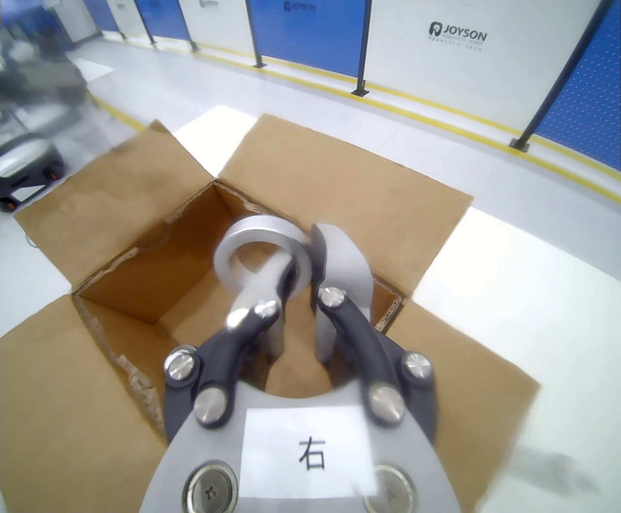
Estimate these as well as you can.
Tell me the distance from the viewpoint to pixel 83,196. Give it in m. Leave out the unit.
0.289
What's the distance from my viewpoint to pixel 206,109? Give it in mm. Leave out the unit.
2368
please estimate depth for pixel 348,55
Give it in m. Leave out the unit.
2.160
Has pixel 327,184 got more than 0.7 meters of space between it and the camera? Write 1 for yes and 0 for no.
0
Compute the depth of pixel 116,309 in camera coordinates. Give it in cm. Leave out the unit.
32.3
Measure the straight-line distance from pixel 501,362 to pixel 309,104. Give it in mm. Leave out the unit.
2581
